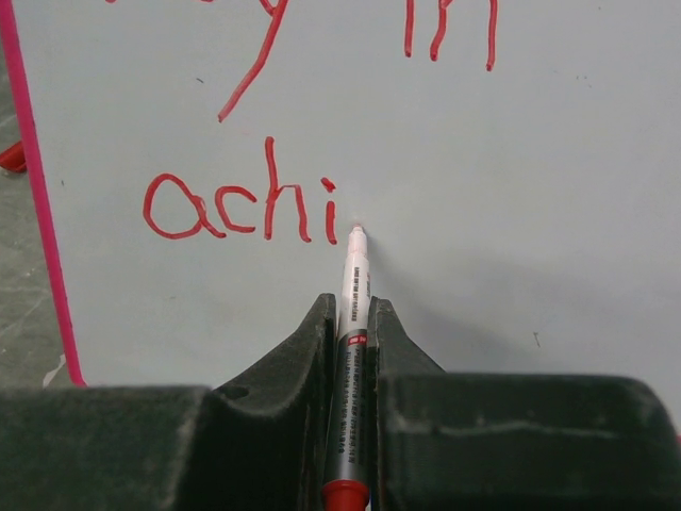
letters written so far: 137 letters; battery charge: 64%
Depth estimate for the surface at x=29, y=193, please. 0.318 m
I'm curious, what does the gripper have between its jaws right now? The gripper is holding a marker pen with a white and grey body.
Compute the depth of the surface at x=338, y=69 in camera coordinates. 0.172 m
Does the gap between the lens and the surface at x=364, y=249 exceed 0.3 m? Write 1 for yes and 0 for no. 0
Tell me if the whiteboard at x=578, y=192 is beyond 0.089 m from the camera. Write 1 for yes and 0 for no. 1
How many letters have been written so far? So far, 137 letters have been written.
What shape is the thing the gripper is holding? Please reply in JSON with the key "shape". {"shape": "long, thin cylinder with a tapered tip"}
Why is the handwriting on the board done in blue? It's red, not blue.
